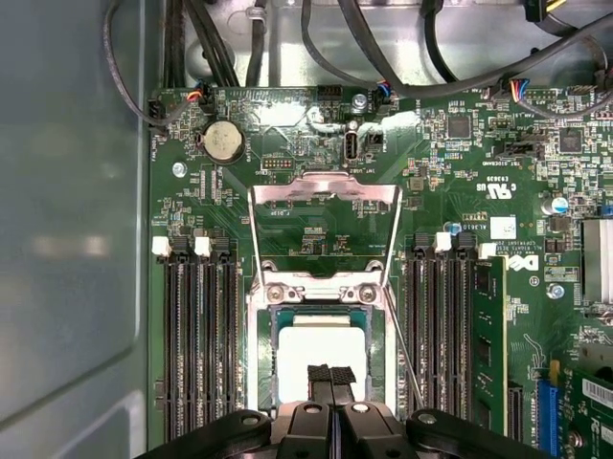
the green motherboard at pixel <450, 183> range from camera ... 19.7 centimeters
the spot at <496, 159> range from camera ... 19.6 centimeters
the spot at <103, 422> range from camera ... 16.1 centimeters
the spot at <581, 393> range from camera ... 16.6 centimeters
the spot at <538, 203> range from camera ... 19.5 centimeters
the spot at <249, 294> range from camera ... 19.5 centimeters
